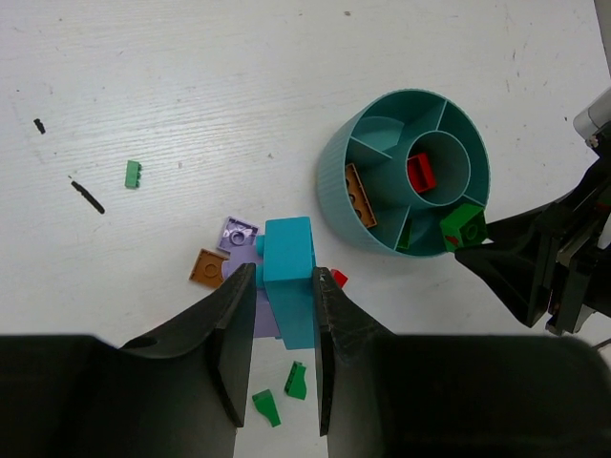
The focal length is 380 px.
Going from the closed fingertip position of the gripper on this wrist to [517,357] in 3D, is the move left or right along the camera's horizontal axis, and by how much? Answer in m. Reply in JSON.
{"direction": "right", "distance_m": 0.025}

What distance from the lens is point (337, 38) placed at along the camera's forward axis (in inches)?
16.21

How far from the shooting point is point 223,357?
0.08 meters

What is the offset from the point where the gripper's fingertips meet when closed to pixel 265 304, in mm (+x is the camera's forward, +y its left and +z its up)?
(7, 8, -13)

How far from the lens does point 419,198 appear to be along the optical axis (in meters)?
0.30

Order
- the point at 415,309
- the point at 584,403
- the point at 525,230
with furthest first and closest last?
the point at 415,309, the point at 525,230, the point at 584,403

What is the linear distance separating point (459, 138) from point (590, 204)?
0.18 m

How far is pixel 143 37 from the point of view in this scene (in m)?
0.35

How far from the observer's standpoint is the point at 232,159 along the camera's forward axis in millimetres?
376

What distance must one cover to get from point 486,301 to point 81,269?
44.8 cm

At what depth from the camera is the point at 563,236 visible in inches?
7.76

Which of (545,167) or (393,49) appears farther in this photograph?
(545,167)

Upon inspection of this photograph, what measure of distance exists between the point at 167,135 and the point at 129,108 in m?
0.04

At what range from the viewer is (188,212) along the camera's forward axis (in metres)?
0.36

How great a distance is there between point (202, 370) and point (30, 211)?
34.1 centimetres

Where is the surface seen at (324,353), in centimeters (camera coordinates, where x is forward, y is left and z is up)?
(8.3, -0.6, -2.7)

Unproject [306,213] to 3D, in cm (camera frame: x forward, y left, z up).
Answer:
(39.7, -0.9, 2.0)

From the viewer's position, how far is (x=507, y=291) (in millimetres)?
280

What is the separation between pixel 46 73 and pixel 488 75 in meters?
0.49

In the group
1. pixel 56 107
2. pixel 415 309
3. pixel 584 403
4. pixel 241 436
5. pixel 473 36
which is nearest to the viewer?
pixel 584 403

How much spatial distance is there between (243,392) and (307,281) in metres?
0.05

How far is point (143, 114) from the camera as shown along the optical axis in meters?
0.35

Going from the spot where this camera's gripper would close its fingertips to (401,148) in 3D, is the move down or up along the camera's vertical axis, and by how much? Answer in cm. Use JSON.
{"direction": "up", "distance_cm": 8.6}

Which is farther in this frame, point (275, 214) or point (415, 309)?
point (415, 309)

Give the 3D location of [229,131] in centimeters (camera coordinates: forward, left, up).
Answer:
(37.6, 6.9, 10.2)

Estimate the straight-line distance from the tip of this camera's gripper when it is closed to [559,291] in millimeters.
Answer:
191

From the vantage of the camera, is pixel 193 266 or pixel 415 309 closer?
pixel 193 266
